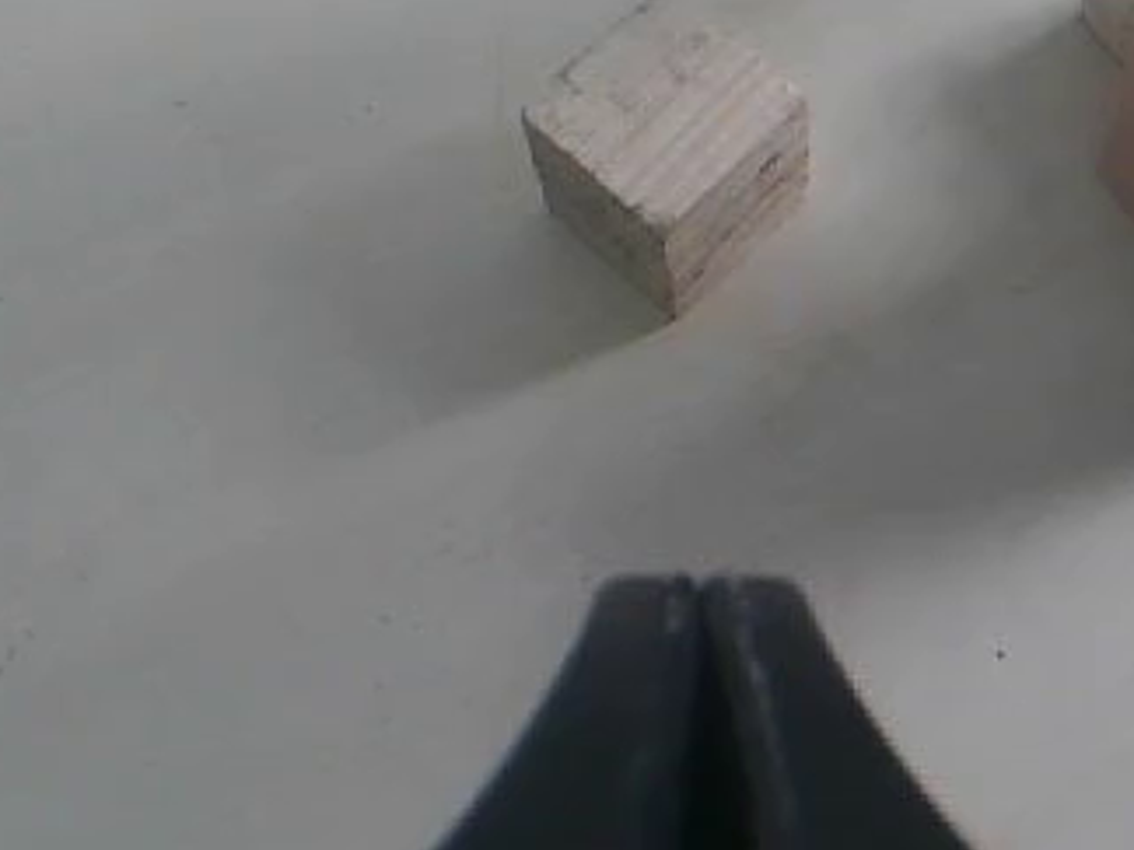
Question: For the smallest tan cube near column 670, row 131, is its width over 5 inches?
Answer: No.

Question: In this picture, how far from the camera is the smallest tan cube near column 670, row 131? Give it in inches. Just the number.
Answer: 15.8

